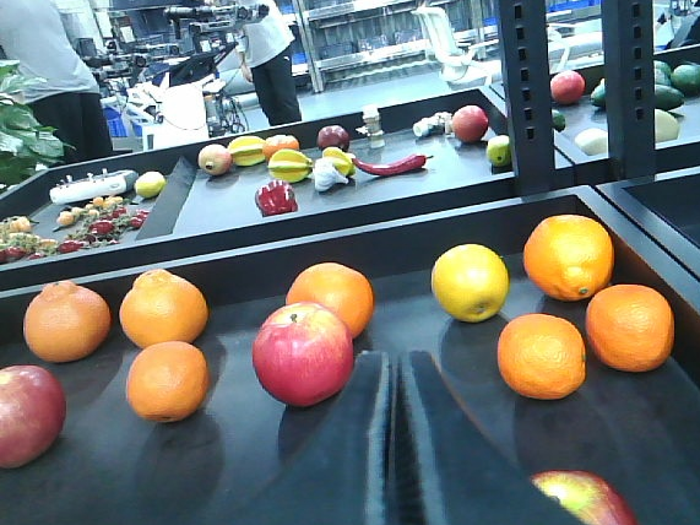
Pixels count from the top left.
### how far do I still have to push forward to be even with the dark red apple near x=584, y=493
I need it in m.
That'd be 0.163 m.

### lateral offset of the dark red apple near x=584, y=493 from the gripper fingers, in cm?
It comes to 10.9 cm right.

